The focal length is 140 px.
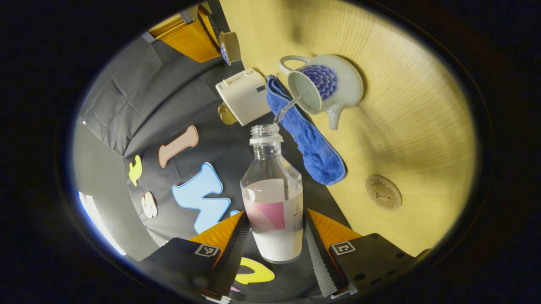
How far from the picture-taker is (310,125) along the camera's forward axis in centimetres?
32.4

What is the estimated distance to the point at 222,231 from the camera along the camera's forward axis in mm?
90

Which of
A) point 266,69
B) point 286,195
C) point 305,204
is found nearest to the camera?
point 286,195

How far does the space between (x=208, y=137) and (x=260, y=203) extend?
59.9 centimetres

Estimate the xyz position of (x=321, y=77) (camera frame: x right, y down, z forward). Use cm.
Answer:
(5.0, -8.8, 10.7)

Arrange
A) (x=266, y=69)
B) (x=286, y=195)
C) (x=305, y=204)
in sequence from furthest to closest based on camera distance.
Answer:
(x=305, y=204)
(x=266, y=69)
(x=286, y=195)

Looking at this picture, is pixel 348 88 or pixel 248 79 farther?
pixel 248 79

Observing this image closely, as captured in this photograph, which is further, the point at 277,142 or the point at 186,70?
the point at 186,70

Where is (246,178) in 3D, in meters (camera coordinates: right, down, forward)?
(-0.021, 0.023, 0.115)

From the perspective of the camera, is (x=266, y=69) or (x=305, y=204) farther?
(x=305, y=204)

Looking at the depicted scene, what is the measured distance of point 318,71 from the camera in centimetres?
10.8

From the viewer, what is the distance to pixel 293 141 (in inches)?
22.50

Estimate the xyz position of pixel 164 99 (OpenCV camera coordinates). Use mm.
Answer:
(-434, -259, 376)

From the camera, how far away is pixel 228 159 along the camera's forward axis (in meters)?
0.568

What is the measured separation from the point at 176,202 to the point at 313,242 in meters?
0.738

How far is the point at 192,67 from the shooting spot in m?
0.357

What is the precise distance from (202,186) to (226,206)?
0.498 ft

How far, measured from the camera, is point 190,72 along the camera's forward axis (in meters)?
0.363

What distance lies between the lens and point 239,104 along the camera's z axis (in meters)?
0.449

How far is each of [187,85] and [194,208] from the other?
62.5cm

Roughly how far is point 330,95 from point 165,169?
0.824m

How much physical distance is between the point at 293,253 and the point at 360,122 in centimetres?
22.1

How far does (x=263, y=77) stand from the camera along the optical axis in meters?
0.398
